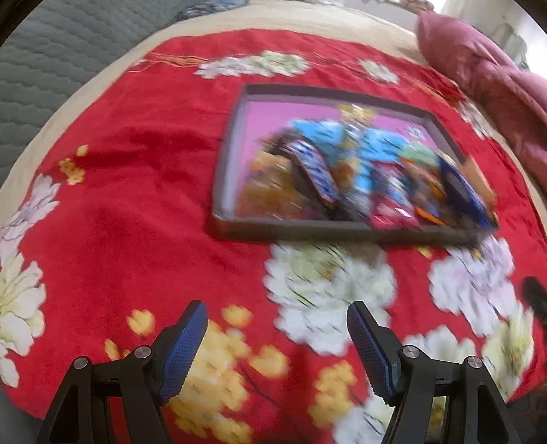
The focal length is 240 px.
- Range to the red floral blanket near <131, 217>?
- 18 centimetres.
- Need depth of the shallow grey tray near <222, 179> from the camera.
- 19 centimetres.
- Where along the depth axis is point <266, 290>, counting from the camera?
- 17 centimetres.
- Point <251, 411> and point <356, 49>: which is further from the camera?
- Point <356, 49>.
- Tell me the distance from the viewpoint to point <305, 323>.
- 16 centimetres.
- What is the distance between the camera and point <188, 234>?
- 18 centimetres.
